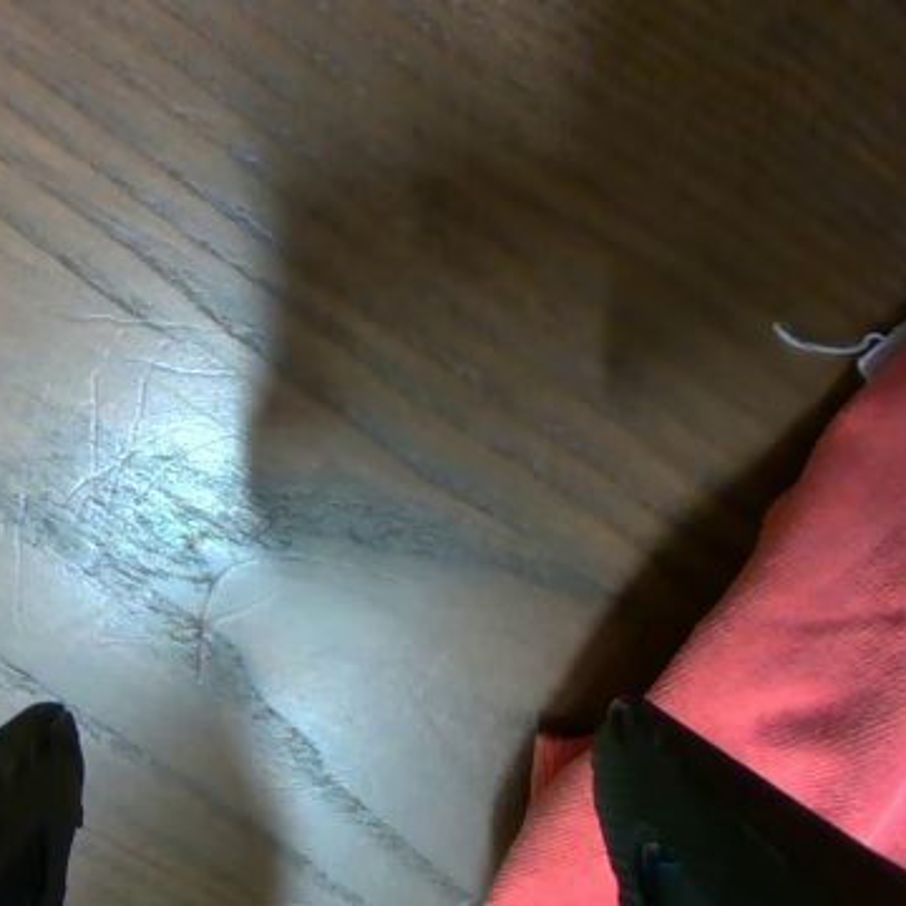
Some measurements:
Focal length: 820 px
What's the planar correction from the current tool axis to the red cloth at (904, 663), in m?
Shift 0.098 m to the right and 0.021 m down.
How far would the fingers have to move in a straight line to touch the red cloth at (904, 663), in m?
My estimate: 0.107 m.
